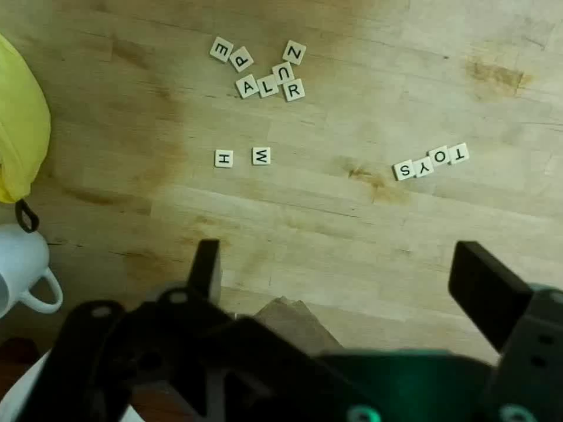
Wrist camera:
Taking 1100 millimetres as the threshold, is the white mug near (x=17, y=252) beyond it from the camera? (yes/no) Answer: No
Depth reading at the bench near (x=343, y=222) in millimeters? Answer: 496 millimetres
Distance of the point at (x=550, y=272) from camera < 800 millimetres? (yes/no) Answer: Yes
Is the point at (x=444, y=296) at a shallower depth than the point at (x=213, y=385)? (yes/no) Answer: No
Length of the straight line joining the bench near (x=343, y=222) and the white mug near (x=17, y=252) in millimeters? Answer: 361 millimetres
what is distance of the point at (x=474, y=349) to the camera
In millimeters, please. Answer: 556 millimetres
